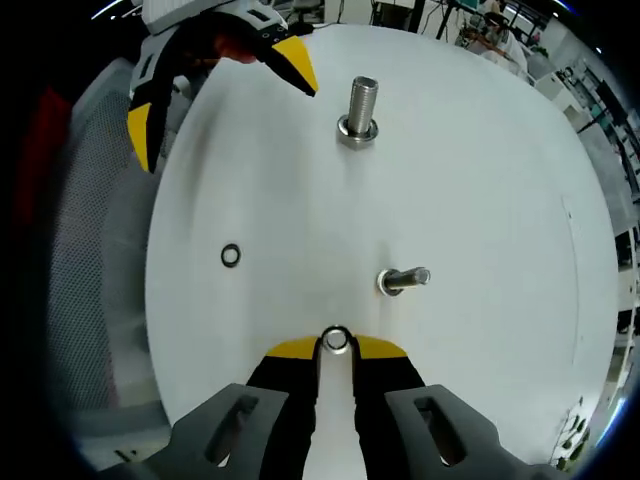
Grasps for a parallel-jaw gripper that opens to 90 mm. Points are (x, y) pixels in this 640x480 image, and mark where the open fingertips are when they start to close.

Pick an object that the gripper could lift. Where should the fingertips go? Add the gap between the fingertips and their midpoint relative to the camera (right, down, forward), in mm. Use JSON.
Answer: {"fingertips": [[389, 261], [414, 299]], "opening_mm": 28, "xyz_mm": [45, 22, 122]}

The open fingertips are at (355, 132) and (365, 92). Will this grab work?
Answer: Yes

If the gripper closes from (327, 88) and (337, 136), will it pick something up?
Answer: No

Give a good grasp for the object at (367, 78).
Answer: [[343, 90], [382, 135]]

